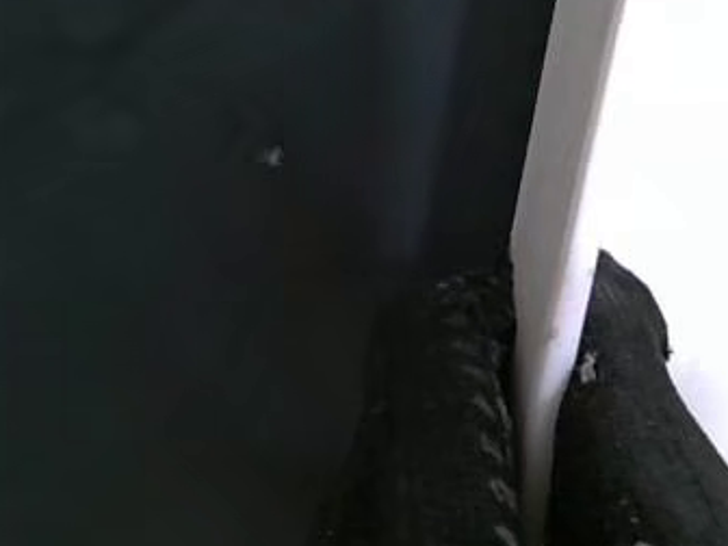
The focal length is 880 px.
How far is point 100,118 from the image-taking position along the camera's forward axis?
0.176 meters

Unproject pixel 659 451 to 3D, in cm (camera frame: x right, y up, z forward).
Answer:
(2.2, -1.3, 6.4)

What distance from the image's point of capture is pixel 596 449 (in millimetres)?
66

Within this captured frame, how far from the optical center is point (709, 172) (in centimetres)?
13.3

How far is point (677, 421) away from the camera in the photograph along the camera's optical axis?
66mm

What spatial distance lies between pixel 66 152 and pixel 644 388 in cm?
14.1

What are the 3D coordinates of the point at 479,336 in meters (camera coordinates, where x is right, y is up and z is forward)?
(0.010, -0.005, 0.074)

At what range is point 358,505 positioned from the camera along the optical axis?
0.063m

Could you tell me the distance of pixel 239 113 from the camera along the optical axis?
174 mm

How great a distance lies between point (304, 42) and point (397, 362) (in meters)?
0.111

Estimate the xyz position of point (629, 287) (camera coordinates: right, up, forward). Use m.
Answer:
(0.024, -0.001, 0.078)

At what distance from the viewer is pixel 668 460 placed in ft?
0.207

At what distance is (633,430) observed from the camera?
65mm

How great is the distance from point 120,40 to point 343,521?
5.26 inches

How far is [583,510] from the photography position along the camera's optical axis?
0.212 ft

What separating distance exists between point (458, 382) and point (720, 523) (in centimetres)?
2.1

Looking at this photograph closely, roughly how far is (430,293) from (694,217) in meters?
0.072
